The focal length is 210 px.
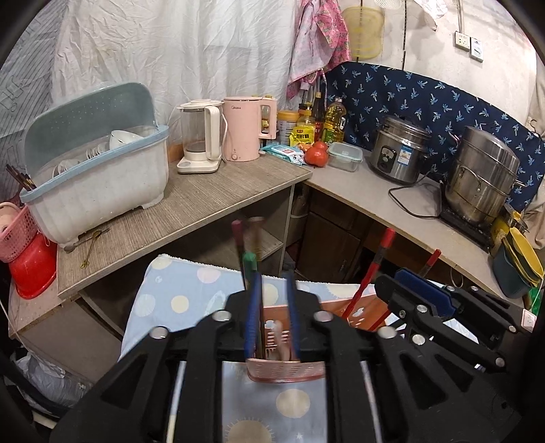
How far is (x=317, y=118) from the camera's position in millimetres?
943

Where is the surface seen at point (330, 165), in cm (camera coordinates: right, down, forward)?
(24.2, -23.2, 82.8)

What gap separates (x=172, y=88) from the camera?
55.6cm

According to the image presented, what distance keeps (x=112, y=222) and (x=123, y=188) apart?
0.355 feet

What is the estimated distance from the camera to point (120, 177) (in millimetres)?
352

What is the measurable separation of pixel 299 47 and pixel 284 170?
731mm

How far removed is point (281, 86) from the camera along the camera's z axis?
0.882 meters

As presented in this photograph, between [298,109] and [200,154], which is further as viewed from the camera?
[298,109]

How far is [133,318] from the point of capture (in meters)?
0.288

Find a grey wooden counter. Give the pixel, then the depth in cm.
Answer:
[211,204], 49.9 cm

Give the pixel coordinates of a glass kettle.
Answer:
[199, 136]

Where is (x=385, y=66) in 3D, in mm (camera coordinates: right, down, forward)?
(580, -800, 742)

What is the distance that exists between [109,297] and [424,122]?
1.495 m

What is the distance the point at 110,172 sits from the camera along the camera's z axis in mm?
329

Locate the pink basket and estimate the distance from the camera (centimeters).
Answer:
(285, 371), 19.8 centimeters

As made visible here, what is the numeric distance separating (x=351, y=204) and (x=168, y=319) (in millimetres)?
576

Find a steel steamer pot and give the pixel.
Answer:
[480,177]

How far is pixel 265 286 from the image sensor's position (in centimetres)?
37.3

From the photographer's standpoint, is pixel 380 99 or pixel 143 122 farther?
pixel 380 99

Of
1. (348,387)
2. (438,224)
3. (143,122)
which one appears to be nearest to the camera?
(348,387)

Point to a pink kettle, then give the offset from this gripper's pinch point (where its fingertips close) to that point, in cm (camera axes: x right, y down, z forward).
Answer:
(242, 130), offset (-10.3, -34.5, 52.9)

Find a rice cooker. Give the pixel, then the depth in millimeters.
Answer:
[399, 150], 684 millimeters

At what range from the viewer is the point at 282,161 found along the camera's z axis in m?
0.759
